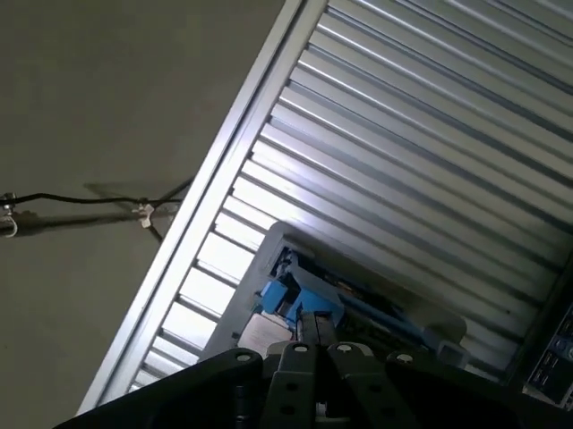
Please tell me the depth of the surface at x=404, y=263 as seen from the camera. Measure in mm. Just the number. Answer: 343
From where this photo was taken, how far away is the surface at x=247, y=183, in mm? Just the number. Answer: 345
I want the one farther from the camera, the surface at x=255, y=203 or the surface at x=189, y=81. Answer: surface at x=189, y=81
